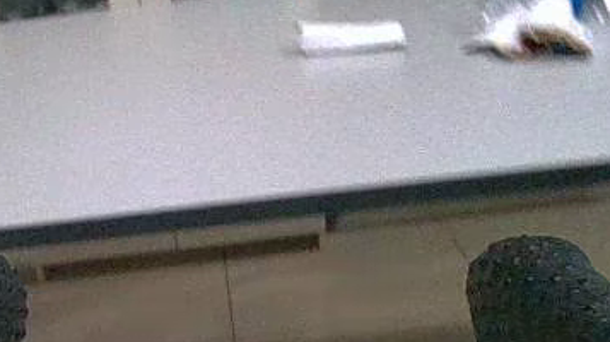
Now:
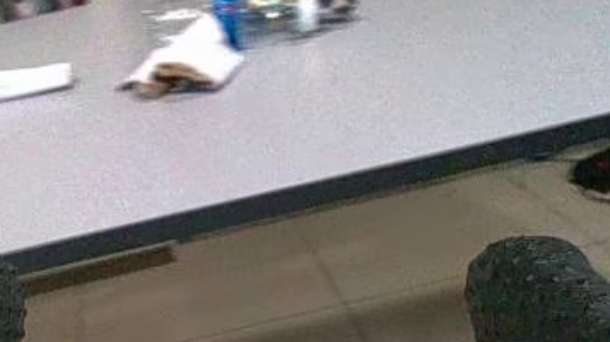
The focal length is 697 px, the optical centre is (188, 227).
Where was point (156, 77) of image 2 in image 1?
[524, 41]
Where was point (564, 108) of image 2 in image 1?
out of view
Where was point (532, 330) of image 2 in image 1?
on the gripper
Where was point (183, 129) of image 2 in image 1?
[589, 85]
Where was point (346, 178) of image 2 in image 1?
out of view
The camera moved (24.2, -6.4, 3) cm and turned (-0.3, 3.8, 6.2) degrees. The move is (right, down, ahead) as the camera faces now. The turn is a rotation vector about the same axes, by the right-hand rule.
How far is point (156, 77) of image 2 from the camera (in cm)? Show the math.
Same point in image 1: (524, 41)
Lens distortion: small
Corrected for the turn = (524, 41) rotated by (0.3, -3.8, -6.2) degrees = (448, 11)
Shift in x = 448 - 156 = 292 px
Pixels from centre = 448 - 188 = 260 px
Depth = (focal length · move right - pixels from centre · move ahead) / shift = (697 · 24.2 - 260 · 3) / 292 = (16867.4 - 780) / 292 = 16087.4 / 292 = 55.1 cm
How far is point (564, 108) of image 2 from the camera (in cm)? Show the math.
Same point in image 1: out of view, so can't triangulate
Depth by eye ≈ 38.5 cm
